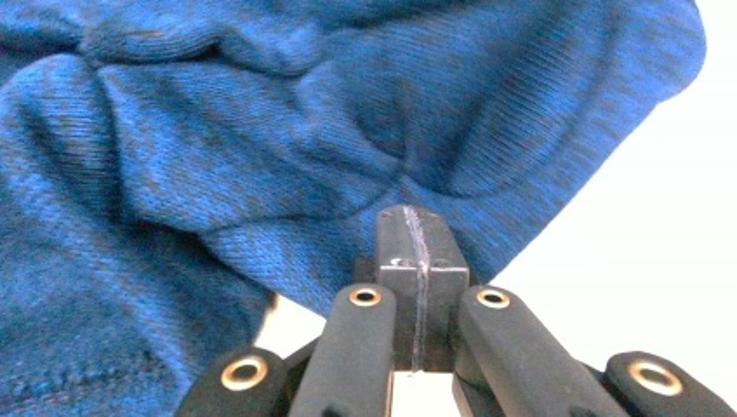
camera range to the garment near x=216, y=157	133 mm.
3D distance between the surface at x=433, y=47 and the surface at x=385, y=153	43 mm.
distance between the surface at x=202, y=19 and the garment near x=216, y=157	60 mm.
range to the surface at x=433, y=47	138 mm.
